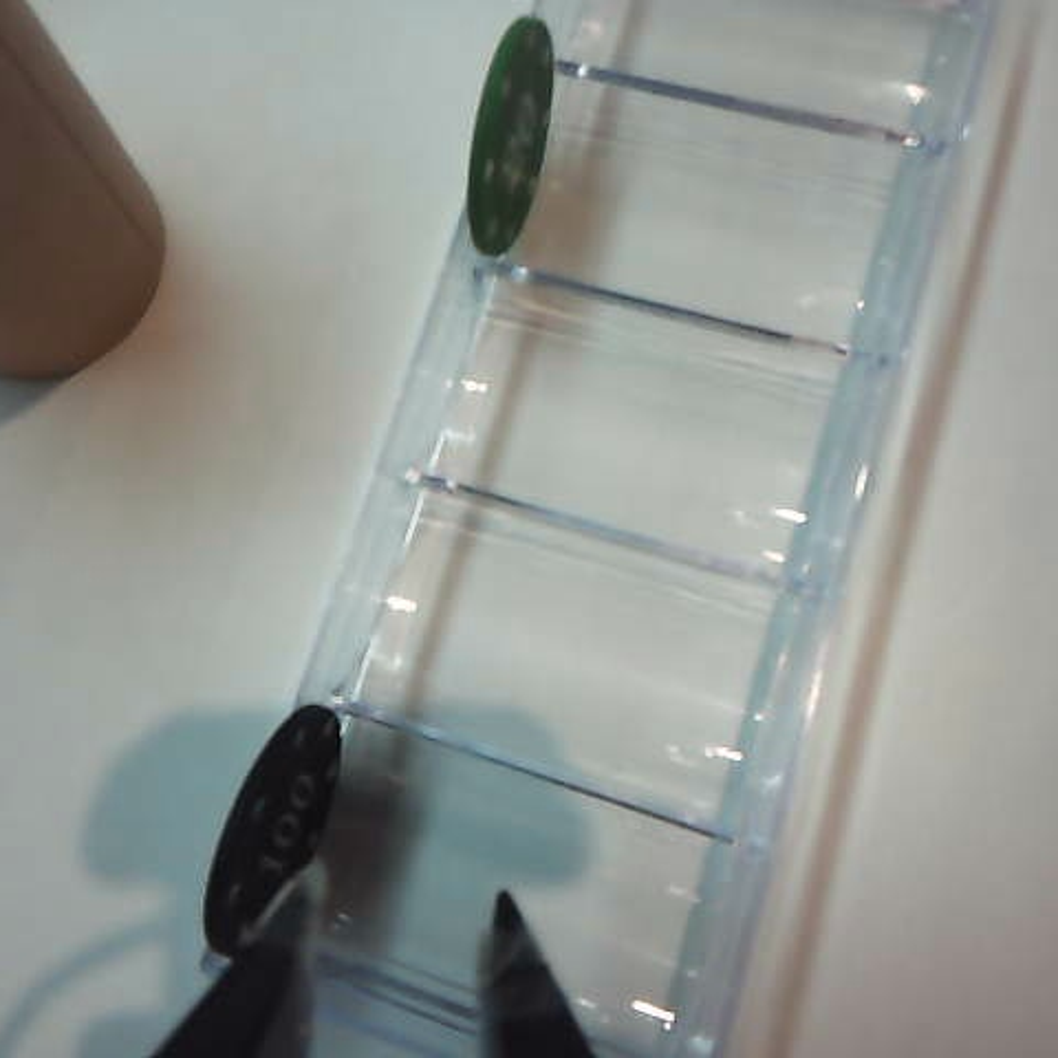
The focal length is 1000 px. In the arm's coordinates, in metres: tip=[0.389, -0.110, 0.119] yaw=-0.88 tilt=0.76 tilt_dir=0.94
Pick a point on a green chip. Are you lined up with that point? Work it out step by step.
Green chip: at (512, 120)
Spot straight below the gripper: (537, 861)
Error right in the picture ≈ -0.001 m
Error up in the picture ≈ 0.119 m
Picture right, in the arm's axes = (cos(yaw), sin(yaw)) = (cos(-0.88), sin(-0.88)) = (0.637, -0.771)
Picture up, in the arm's axes = (-sin(yaw), cos(yaw)) = (0.771, 0.637)
Move = error right · picture right + error up · picture up = -0.001 · (0.637, -0.771) + 0.119 · (0.771, 0.637) = (0.091, 0.077) m
New position = tip + move = (0.389, -0.110) + (0.091, 0.077) = (0.480, -0.033) m
Length of the move = √(0.091² + 0.077²) = 0.119 m
Lined up (within 0.02 m)? 0.119 ≥ 0.02, so no
